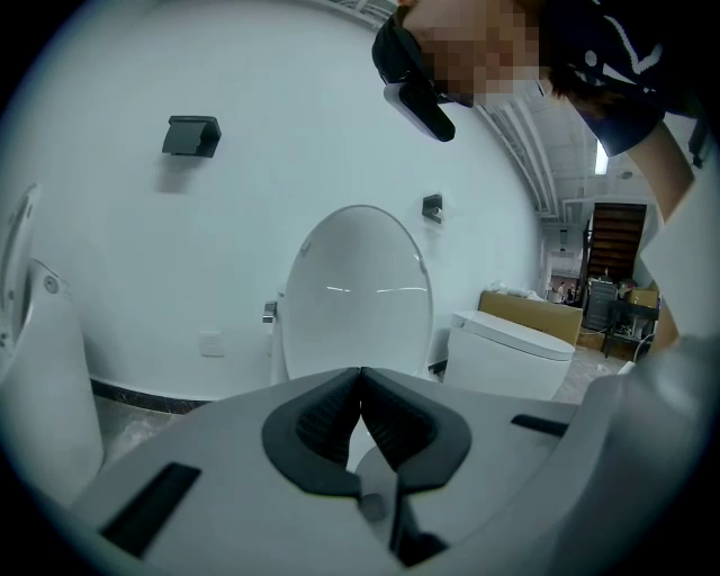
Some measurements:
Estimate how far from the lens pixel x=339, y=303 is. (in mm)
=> Depth: 337 millimeters.
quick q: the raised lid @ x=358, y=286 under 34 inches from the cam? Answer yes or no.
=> yes
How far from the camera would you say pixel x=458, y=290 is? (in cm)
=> 107.3 centimeters or so.
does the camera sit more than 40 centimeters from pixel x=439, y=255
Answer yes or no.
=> yes
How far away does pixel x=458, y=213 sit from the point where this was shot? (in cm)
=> Estimated at 79.9 centimeters.
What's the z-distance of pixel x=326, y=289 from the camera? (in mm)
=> Its depth is about 327 millimeters.
